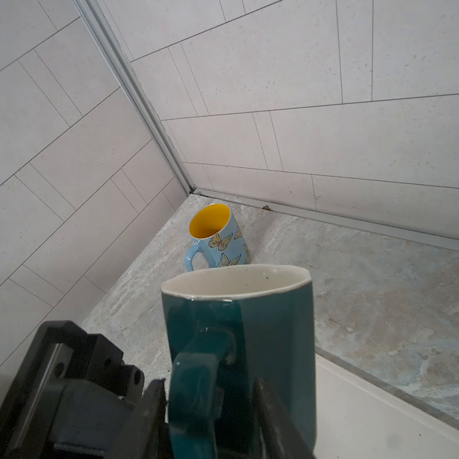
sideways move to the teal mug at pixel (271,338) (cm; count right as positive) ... 2.8
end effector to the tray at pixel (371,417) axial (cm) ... 12.1
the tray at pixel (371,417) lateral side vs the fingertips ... right
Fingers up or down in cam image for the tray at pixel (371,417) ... down
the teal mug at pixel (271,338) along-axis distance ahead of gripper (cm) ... 1.9
